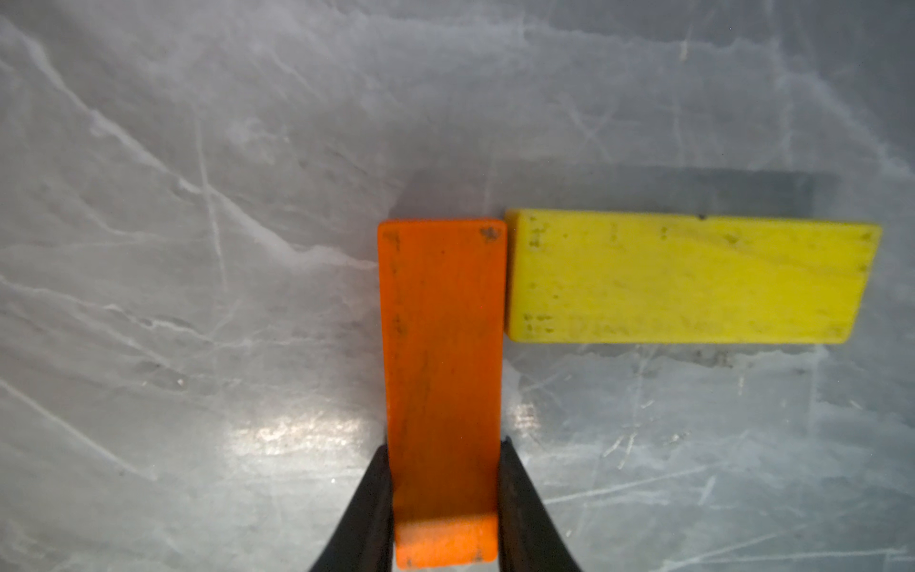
the yellow block at [611, 277] L/R = right
tool tip to the orange wooden block at [440, 259] (millimeters) = 60
